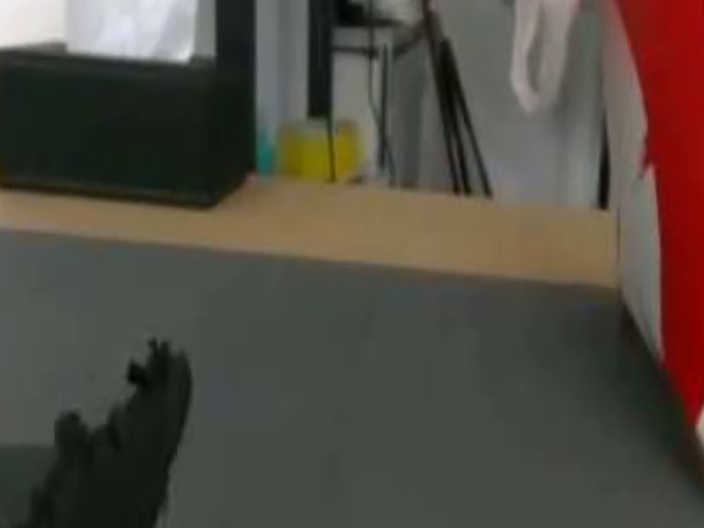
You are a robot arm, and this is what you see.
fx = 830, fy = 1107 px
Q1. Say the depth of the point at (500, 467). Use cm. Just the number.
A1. 39.5

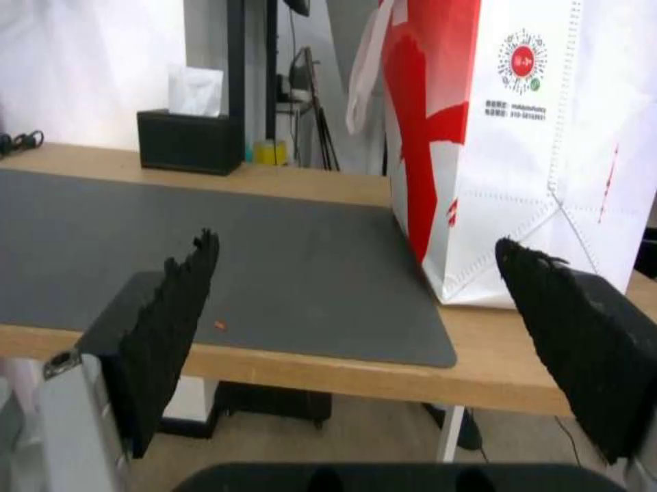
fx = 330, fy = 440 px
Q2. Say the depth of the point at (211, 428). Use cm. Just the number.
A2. 125.4

